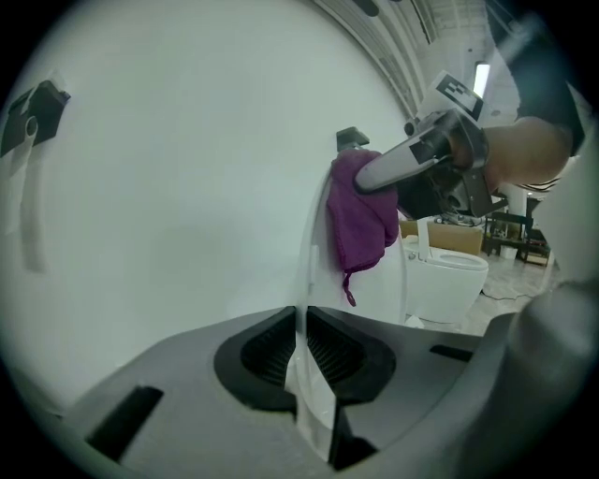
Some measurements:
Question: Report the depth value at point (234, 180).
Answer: 13.1 inches

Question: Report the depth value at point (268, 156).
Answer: 15.0 inches

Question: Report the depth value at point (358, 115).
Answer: 26.9 inches

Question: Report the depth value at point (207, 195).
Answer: 11.6 inches

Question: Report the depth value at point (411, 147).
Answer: 3.7 inches

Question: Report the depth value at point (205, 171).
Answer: 11.1 inches

